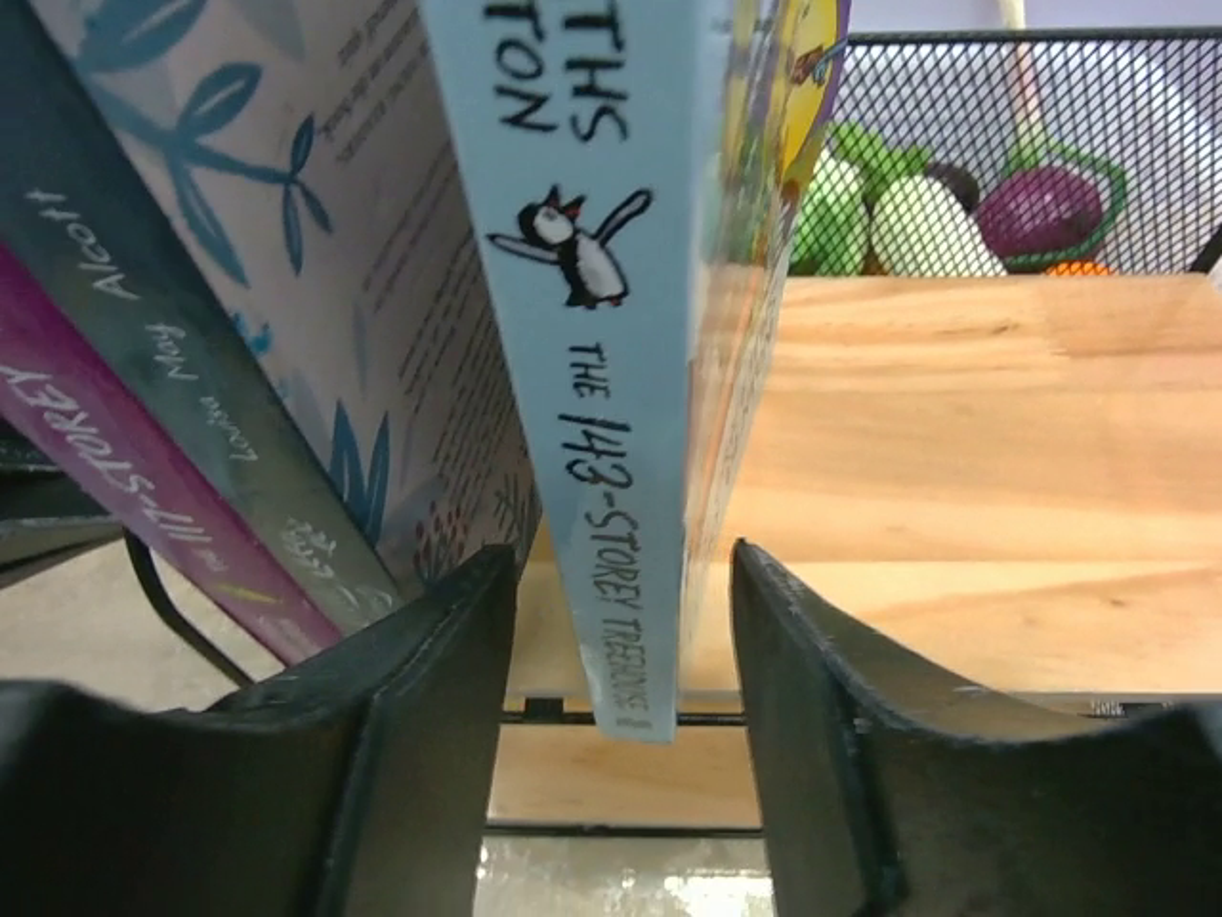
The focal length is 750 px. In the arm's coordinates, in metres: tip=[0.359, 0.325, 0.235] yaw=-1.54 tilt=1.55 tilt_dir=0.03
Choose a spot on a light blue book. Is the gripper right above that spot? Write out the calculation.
Light blue book: pixel (611, 384)
Going straight down, the gripper lands at: (653, 820)
Gap right in the picture ≈ 0.004 m
Gap up in the picture ≈ -0.025 m, ignoring height (the point only appears above the landing spot because of the viewpoint)
Picture right, in the arm's axes = (cos(yaw), sin(yaw)) = (cos(-1.54), sin(-1.54)) = (0.031, -1.000)
Picture up, in the arm's axes = (-sin(yaw), cos(yaw)) = (1.000, 0.031)
Move = gap right × picture right + gap up × picture up = 0.004 × (0.031, -1.000) + (-0.025) × (1.000, 0.031) = (-0.025, -0.005) m
Target = tip + move = (0.359, 0.325) + (-0.025, -0.005) = (0.334, 0.320) m
Length of the move = √((-0.025)² + (-0.005)²) = 0.025 m
Lined up (within 0.02 m)? 0.025 ≥ 0.02, so no
